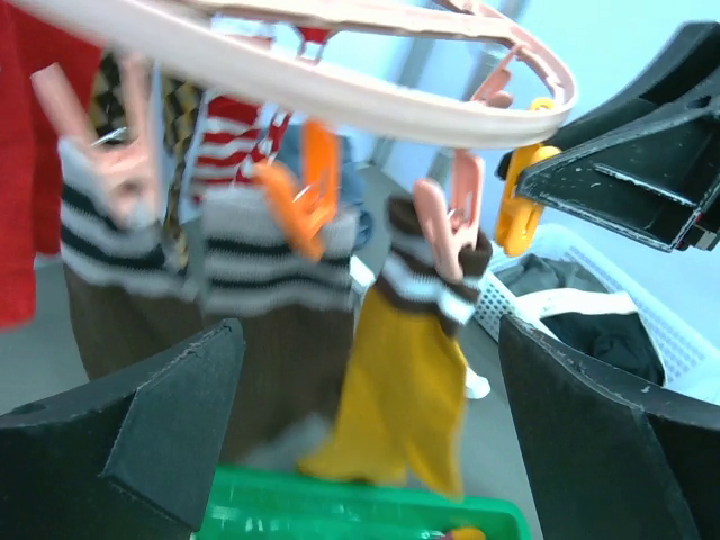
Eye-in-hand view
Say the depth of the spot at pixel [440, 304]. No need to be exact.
It's about 8 in away.
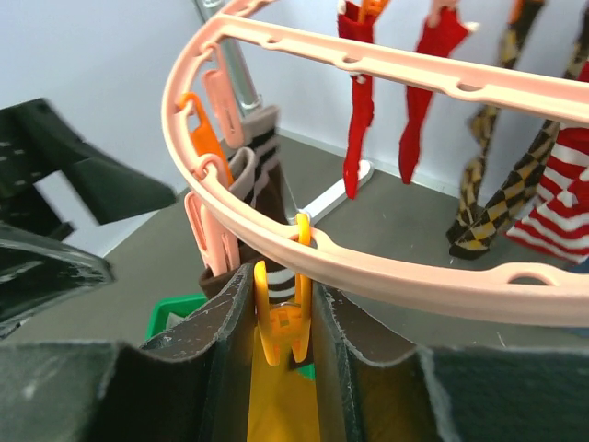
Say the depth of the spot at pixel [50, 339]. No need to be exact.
It's about 25 in away.
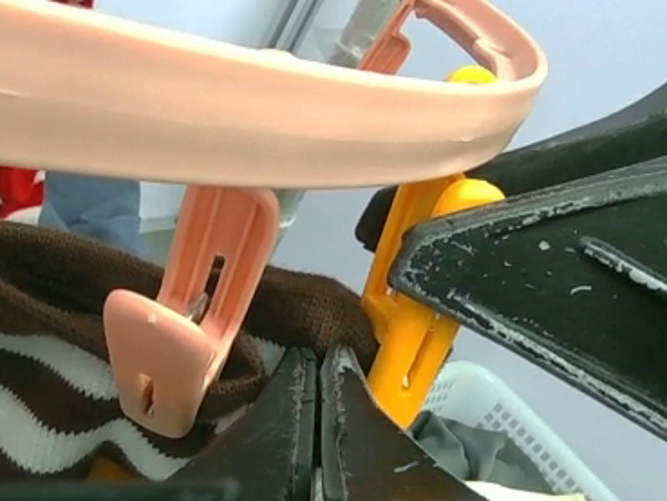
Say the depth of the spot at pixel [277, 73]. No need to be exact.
It's about 3 in away.
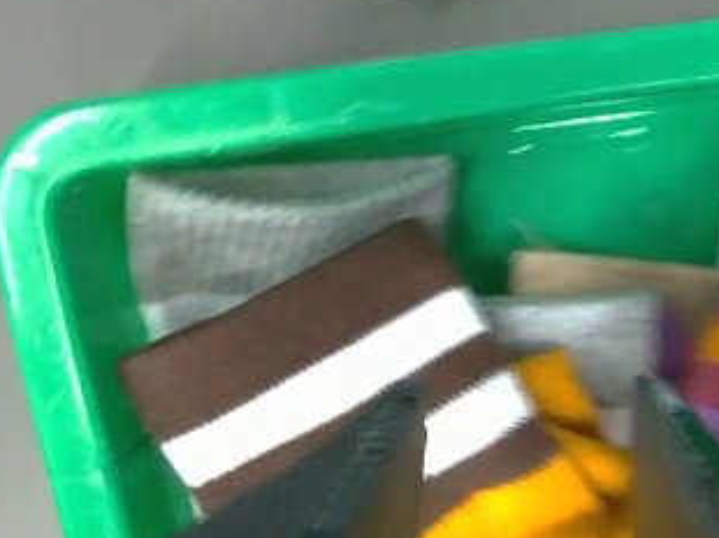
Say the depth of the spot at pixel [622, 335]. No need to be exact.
It's about 8 in away.
